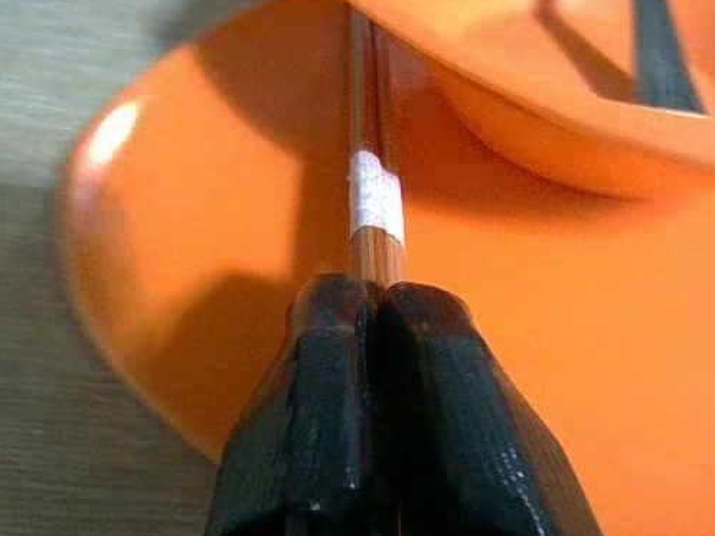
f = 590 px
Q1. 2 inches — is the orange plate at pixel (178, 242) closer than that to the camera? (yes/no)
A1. no

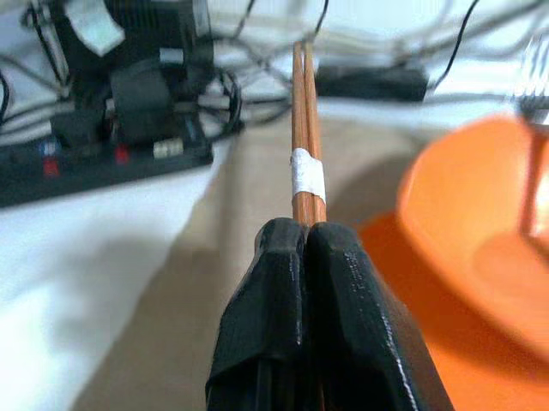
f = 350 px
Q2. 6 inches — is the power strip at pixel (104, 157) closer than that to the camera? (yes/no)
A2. no

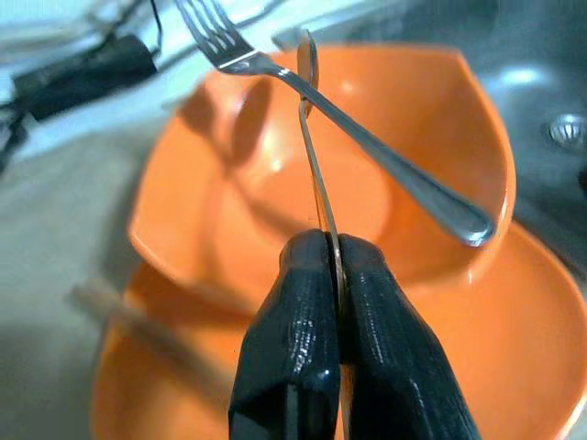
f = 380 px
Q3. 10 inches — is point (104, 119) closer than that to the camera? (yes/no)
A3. no

